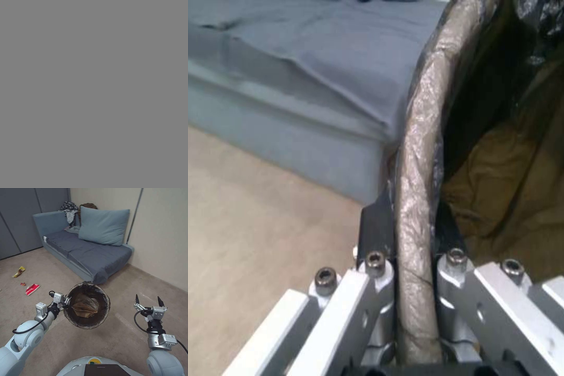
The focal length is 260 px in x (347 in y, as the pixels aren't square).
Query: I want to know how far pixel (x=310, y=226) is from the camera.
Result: 644 mm
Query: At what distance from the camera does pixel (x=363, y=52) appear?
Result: 553 mm
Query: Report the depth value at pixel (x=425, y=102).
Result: 114 mm
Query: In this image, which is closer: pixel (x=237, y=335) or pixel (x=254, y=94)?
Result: Pixel (x=237, y=335)
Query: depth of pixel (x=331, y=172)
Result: 665 mm
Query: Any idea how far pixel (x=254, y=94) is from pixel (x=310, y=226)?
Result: 275 mm
